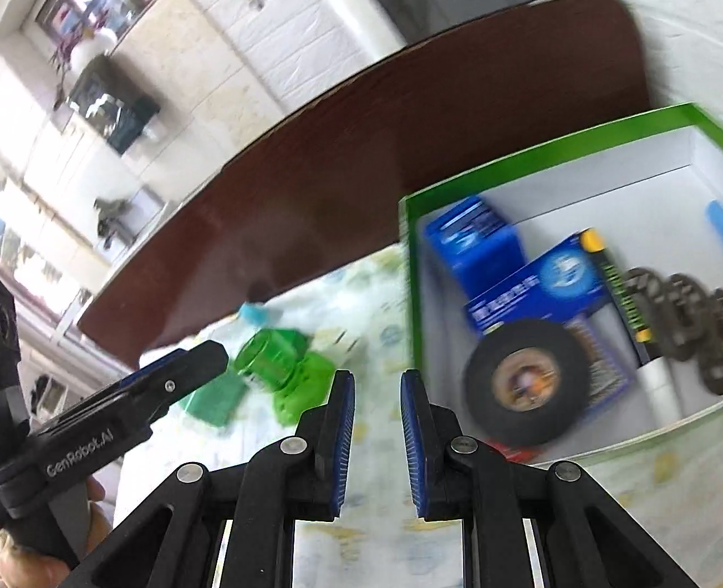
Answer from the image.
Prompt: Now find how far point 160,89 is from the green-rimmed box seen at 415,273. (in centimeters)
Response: 80.4 cm.

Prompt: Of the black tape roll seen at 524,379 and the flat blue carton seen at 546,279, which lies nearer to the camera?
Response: The black tape roll.

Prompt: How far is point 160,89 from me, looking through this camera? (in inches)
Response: 23.9 in.

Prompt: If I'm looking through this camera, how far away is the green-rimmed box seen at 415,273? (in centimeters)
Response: 22.6 cm.

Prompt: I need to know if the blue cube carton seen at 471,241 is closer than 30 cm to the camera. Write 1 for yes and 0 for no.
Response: 1

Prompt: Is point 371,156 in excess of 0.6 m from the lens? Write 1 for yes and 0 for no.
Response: 0

